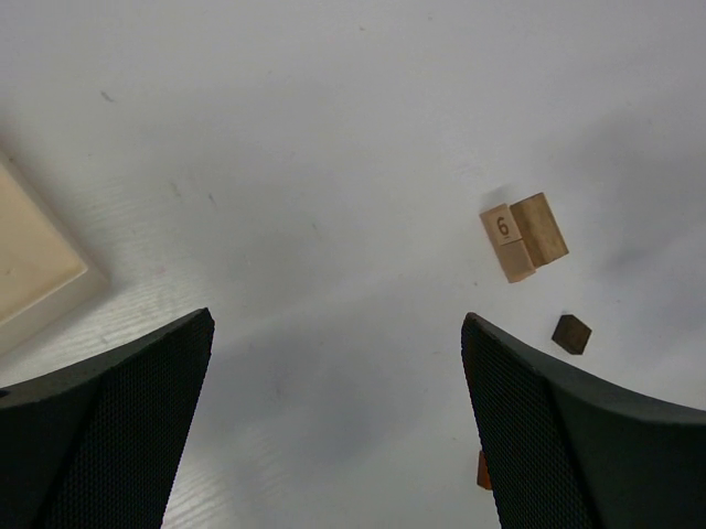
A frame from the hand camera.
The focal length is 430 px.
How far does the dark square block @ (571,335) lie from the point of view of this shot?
423 millimeters
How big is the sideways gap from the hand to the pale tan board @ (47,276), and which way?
left by 206 millimeters
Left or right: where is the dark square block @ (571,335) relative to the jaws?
right
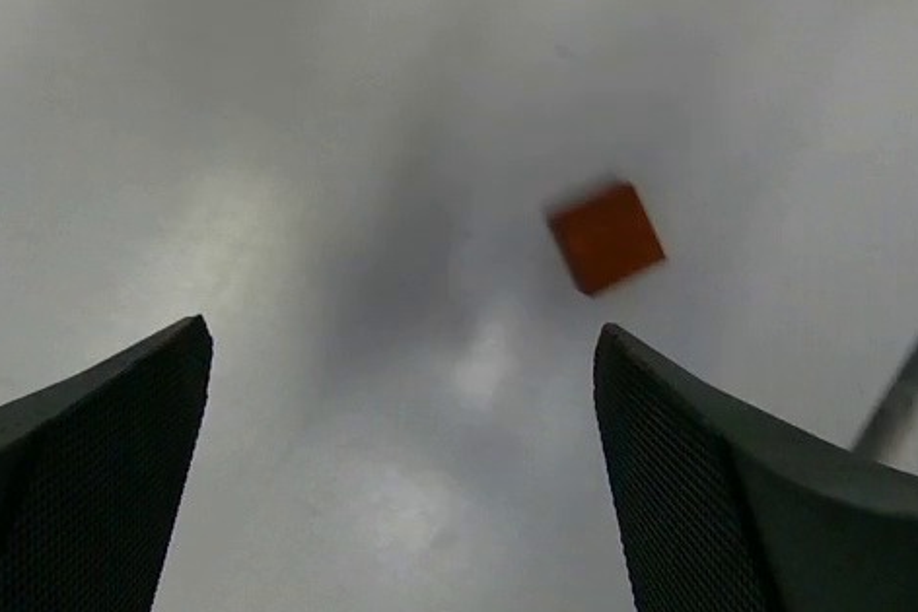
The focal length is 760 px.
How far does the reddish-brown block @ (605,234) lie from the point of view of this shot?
253 millimeters
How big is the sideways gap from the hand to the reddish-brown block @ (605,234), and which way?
right by 64 millimeters
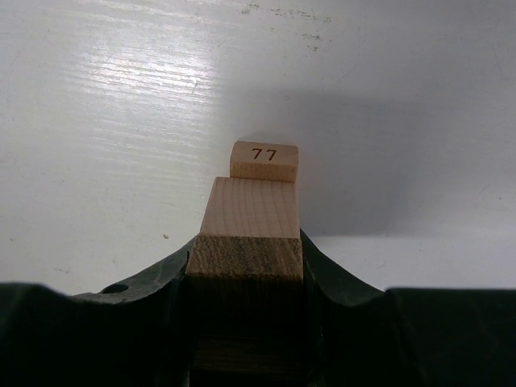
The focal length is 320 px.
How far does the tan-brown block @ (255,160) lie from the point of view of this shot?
112 millimeters
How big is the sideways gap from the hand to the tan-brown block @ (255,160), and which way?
right by 2 millimeters
